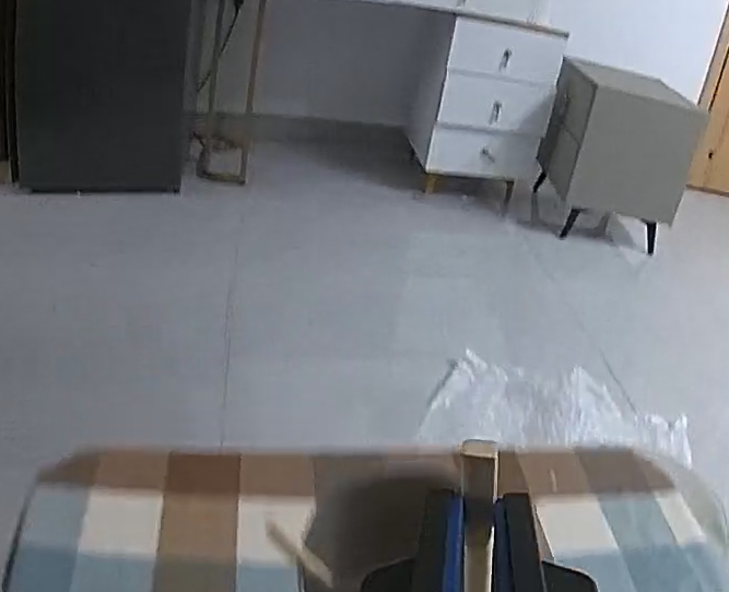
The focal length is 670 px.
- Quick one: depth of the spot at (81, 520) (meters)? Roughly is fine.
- Approximately 0.48 m
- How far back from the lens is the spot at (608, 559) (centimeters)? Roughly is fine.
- Approximately 50 cm
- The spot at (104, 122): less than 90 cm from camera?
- No
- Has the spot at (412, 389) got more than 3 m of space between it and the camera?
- No
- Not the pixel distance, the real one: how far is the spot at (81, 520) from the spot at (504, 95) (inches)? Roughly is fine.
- Approximately 66 in
